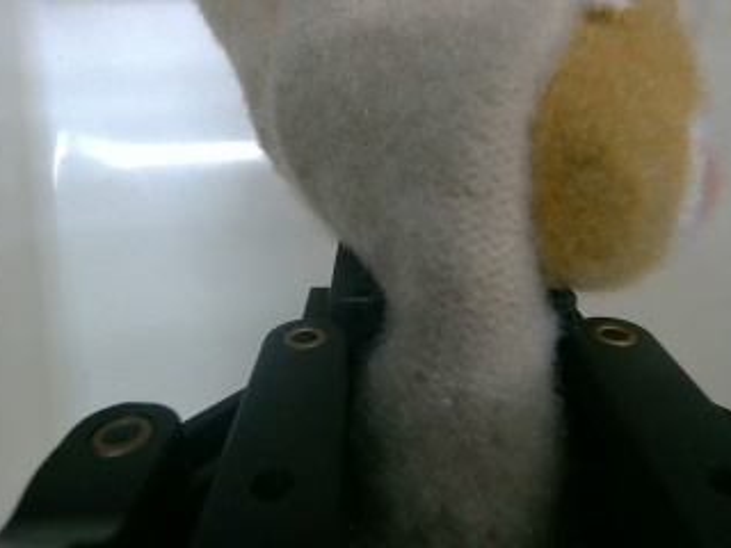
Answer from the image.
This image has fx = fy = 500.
[request] Which lies at a shorter distance from the camera: the point at <286, 368> or the point at <211, 329>? Reply in plain English.
[reply] The point at <286, 368>, it seems.
[request] camera to the point at <94, 238> distance pls
Use m. Reply in plain English.
[reply] Estimated at 0.191 metres.
[request] what is distance of the point at <35, 163> to the camera
Use m. Reply in plain English.
[reply] Maybe 0.189 metres.
[request] So how far is the point at <480, 345> from the point at <474, 380> in m? Reply in plain English.
[reply] Around 0.005 metres, point to point.
[request] For this image, determine the depth of the point at <471, 227>. Use m. Reply in plain English.
[reply] Estimated at 0.068 metres.
[request] Judge whether the point at <474, 380> lies more than 0.1 metres away from the camera.
[reply] No.
[request] In this image, is the point at <480, 345> over 0.2 metres away from the camera?
[reply] No.
[request] Find the distance between the point at <286, 368> and the point at <211, 329>. Use m. Reply in plain English.
[reply] approx 0.131 metres
